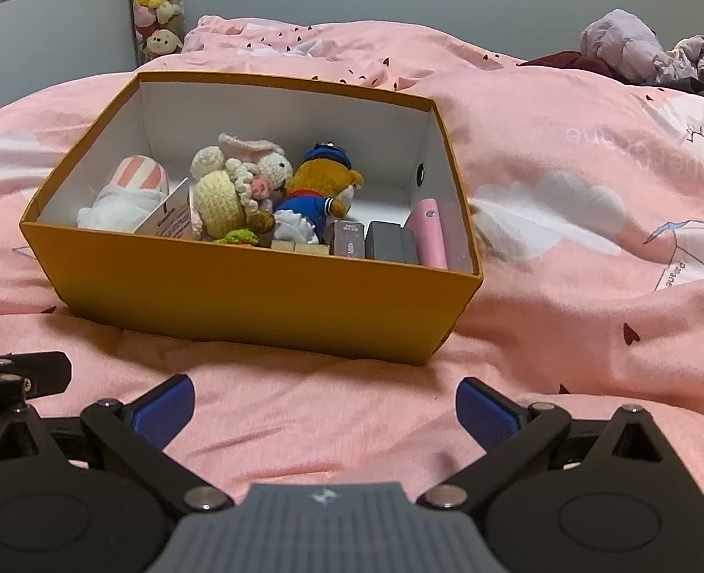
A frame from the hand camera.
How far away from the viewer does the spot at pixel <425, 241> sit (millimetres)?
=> About 285 mm.
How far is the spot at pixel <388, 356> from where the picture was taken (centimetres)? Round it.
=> About 29 cm.
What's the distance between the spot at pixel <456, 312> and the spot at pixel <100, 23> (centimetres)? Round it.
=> About 198 cm.
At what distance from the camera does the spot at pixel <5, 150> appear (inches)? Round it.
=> About 10 in.
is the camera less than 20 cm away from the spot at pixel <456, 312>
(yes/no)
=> No.
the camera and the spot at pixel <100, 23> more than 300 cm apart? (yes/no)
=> No.
